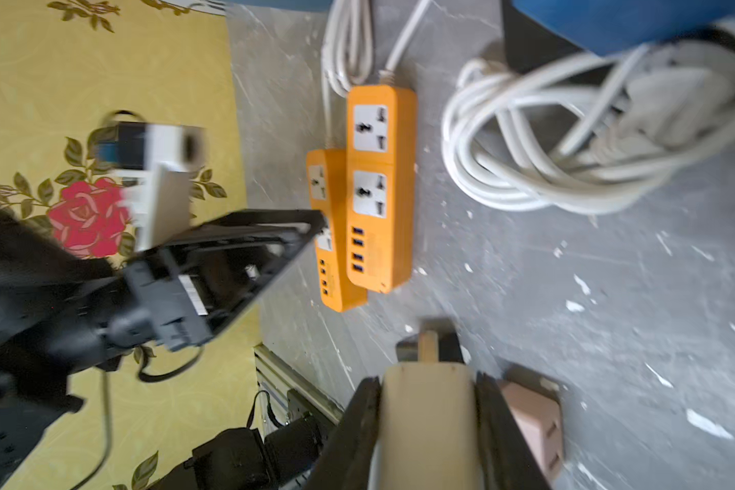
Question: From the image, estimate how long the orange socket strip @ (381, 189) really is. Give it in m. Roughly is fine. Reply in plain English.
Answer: The maximum extent of the orange socket strip @ (381, 189) is roughly 0.16 m.

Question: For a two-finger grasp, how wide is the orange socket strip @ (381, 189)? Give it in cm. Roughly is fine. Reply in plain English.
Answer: For the orange socket strip @ (381, 189), the width is 6 cm.

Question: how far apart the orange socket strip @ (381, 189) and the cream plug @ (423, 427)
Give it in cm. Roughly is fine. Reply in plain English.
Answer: Straight-line distance, the orange socket strip @ (381, 189) to the cream plug @ (423, 427): 21 cm.

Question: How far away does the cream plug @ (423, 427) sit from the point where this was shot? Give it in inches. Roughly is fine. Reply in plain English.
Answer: Measured from the camera, the cream plug @ (423, 427) is 3 in away.

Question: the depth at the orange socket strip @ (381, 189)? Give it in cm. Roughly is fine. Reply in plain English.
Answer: The orange socket strip @ (381, 189) has a depth from the camera of 28 cm.

